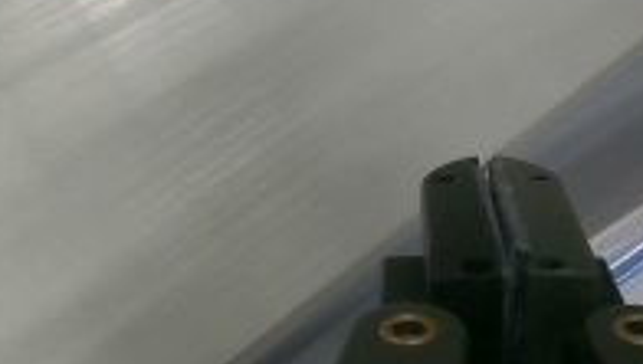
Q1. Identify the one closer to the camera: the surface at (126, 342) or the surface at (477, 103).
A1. The surface at (126, 342) is nearer the lens.

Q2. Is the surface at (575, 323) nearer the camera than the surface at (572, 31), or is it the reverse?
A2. Pretty sure it's the surface at (575, 323).

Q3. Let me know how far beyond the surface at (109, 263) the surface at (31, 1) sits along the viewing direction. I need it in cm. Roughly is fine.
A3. Just about 5 cm.

